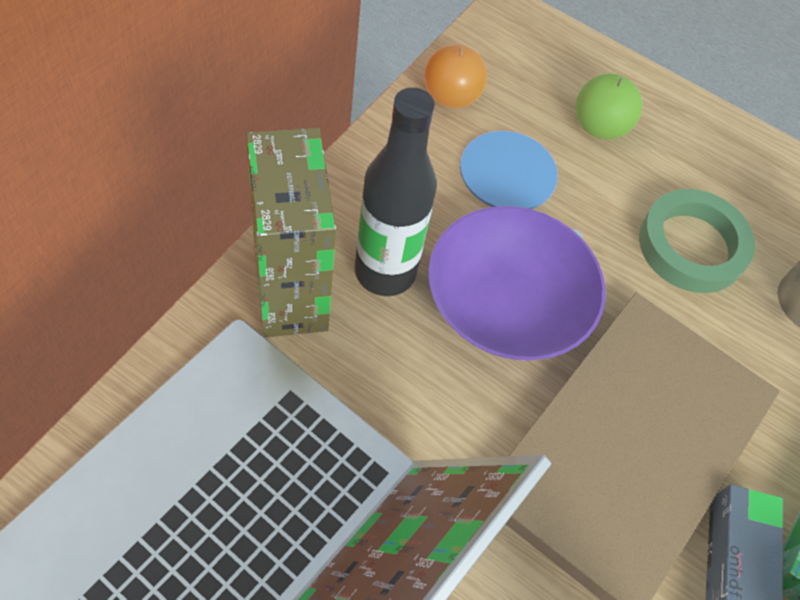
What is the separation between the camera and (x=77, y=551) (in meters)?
0.672

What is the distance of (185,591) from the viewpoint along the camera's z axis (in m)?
0.666

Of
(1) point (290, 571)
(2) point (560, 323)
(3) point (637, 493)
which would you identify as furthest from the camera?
(2) point (560, 323)

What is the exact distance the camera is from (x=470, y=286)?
0.836 m

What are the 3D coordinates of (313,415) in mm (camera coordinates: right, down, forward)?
(-73, 98, 746)

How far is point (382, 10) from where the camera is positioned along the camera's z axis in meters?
2.214

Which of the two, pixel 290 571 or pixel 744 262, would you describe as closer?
pixel 290 571

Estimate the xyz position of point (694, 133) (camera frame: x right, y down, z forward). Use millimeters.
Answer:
(325, -184, 971)

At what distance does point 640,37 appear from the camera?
2.264 meters

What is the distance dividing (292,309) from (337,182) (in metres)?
0.185

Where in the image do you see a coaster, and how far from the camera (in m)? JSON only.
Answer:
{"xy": [508, 170], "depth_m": 0.912}

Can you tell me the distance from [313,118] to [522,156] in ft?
1.647

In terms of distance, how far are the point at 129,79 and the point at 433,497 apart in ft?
1.765

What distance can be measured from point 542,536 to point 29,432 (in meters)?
0.722

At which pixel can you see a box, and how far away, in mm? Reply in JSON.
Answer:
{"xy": [291, 230], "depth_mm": 654}

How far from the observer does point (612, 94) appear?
0.901m

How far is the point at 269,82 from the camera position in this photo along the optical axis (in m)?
1.152

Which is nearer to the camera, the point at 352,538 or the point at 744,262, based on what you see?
the point at 352,538

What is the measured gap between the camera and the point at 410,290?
2.731 feet
